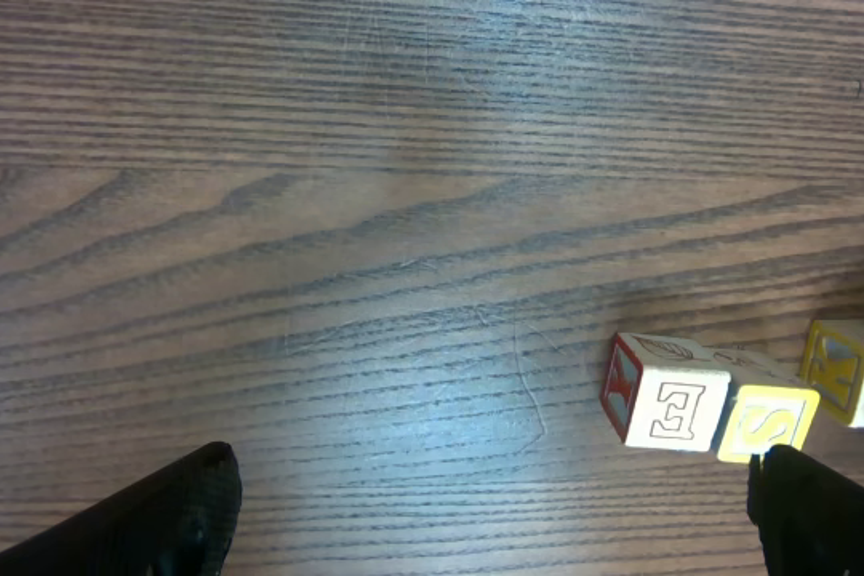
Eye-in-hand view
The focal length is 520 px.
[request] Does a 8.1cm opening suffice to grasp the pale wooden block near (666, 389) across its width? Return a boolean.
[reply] True
